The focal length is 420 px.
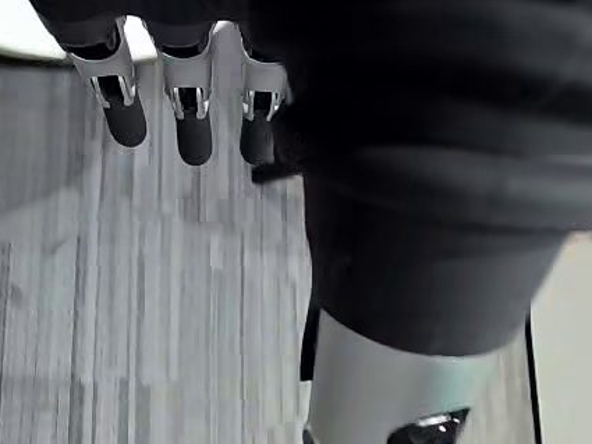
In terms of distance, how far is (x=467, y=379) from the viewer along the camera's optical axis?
0.062 meters

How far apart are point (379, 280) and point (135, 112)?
0.548 feet

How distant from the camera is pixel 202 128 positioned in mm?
211

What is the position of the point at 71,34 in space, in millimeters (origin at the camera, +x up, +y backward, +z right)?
(52, -113, -62)

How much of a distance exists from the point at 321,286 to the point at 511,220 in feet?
0.100

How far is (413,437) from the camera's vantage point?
6.7 centimetres

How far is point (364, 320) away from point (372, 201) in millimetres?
19

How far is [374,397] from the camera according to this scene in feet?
0.220

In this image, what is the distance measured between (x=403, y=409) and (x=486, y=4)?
56 millimetres

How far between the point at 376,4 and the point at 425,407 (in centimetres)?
5.6

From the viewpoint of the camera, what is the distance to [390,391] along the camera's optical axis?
0.215 ft

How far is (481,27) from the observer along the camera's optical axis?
0.047 m

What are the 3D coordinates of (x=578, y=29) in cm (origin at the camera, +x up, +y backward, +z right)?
(3.3, -7.5, 4.9)

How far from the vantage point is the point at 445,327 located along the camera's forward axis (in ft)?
0.194

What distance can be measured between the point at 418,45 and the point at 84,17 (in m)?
0.087

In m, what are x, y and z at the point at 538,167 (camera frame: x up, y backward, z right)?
(0.006, -0.051, 0.028)

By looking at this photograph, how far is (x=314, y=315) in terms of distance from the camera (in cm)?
7.4

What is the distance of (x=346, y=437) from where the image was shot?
7.4cm
